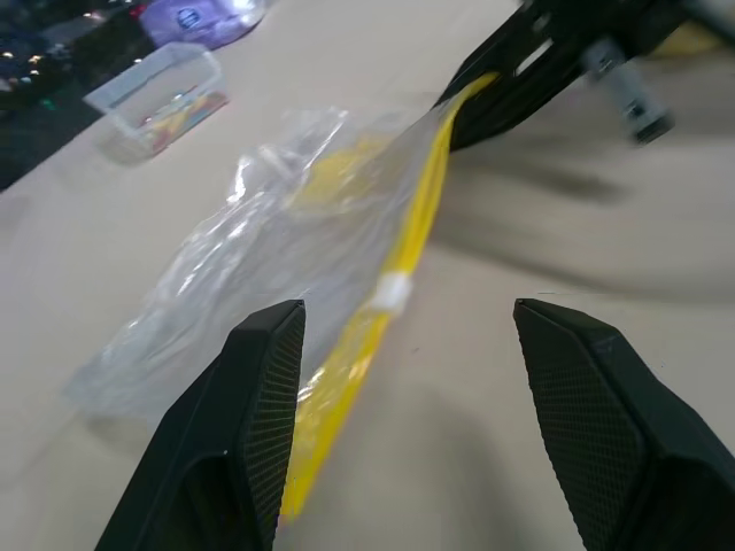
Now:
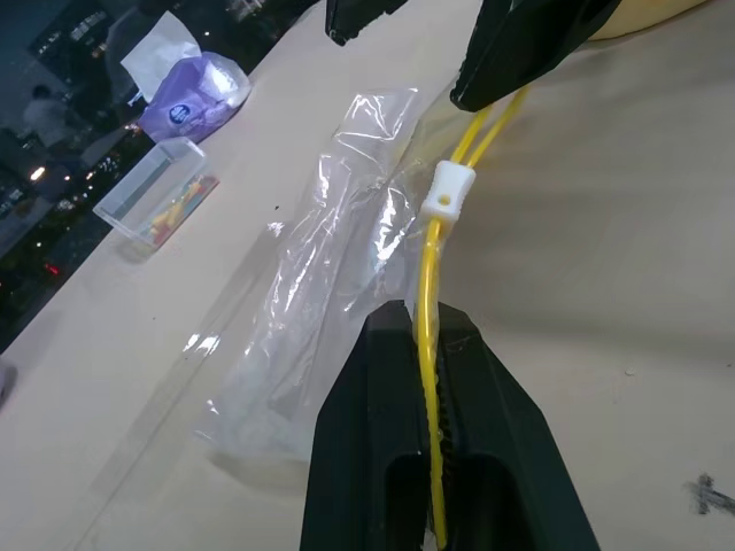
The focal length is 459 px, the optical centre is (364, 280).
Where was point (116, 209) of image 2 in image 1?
[111, 103]
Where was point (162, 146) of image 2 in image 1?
[172, 48]
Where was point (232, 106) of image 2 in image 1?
[245, 24]
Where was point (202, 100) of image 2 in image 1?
[215, 10]
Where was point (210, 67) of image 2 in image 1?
out of view
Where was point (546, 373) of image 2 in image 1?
hidden
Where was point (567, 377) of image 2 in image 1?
hidden
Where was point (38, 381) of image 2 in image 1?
[5, 265]
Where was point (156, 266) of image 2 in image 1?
[151, 173]
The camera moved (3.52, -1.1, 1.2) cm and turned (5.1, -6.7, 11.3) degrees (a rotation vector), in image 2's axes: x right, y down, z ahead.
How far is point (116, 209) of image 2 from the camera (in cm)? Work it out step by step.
In image 1: (111, 103)
Lens distortion: small
With the camera's turn undone = (111, 103) rotated by (-5.1, 6.7, -11.3) degrees = (159, 200)
Disparity in x = 159 - 116 = 43 px
Pixels from centre = 159 - 364 = -205 px
Depth = (focal length × move right - pixels from centre × move ahead) / disparity = (459 × 3.52 - (-205) × 1.2) / 43 = (1615.68 - (-246)) / 43 = 1861.68 / 43 = 43.3 cm
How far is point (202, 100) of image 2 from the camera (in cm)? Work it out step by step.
In image 1: (215, 10)
Lens distortion: small
With the camera's turn undone = (215, 10) rotated by (-5.1, 6.7, -11.3) degrees = (235, 96)
Disparity in x = 235 - 202 = 33 px
Pixels from centre = 235 - 364 = -129 px
Depth = (focal length × move right - pixels from centre × move ahead) / disparity = (459 × 3.52 - (-129) × 1.2) / 33 = (1615.68 - (-154.8)) / 33 = 1770.48 / 33 = 53.7 cm
